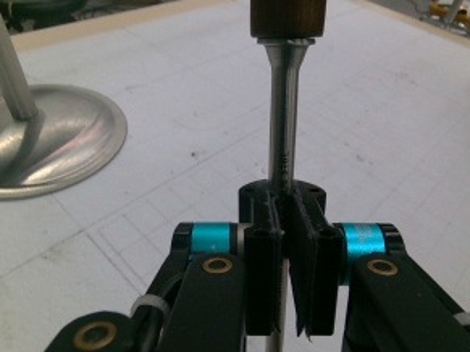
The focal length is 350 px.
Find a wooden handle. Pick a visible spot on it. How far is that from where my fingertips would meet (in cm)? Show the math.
Where the fingertips would meet: at (275, 216), depth ≈ 11.4 cm
Wooden handle: at (285, 20), depth ≈ 8.2 cm
Forward = object depth - fingertip depth = 8.2 - 11.4 = -3.2 cm
Right of the fingertips ≈ 0.0 cm
Down from the fingertips ≈ -4.8 cm
Distance = sqrt(forward^2 + right^2 + down^2) = sqrt((-3.2)^2 + 0.0^2 + (-4.8)^2) = 5.8 cm
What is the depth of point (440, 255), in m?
0.25
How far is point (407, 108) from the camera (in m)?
0.38
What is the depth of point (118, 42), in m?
0.41
